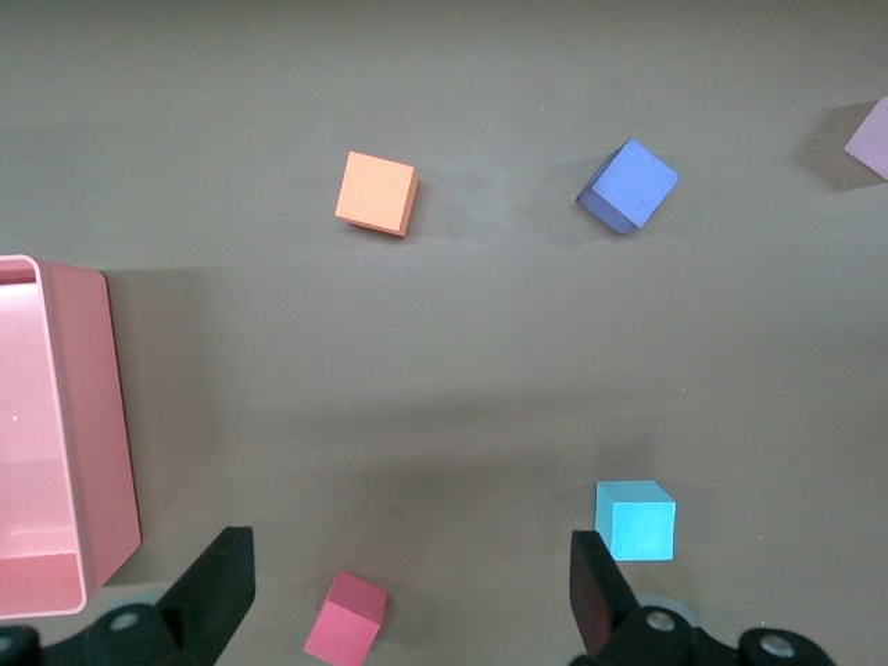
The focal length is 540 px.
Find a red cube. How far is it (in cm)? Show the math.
Position in the image: (344, 616)
Edge pixels: (321, 610), (376, 634)
Span in the image = √((376 - 321)² + (634 - 610)²) = 60 px
Real span ≈ 5.8 cm
Depth = focal length × real span / span in the image = 540 × 5.8 / 60 = 52.2 cm
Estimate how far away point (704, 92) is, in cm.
53.6
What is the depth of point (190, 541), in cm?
57.7
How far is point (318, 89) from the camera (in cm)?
53.5
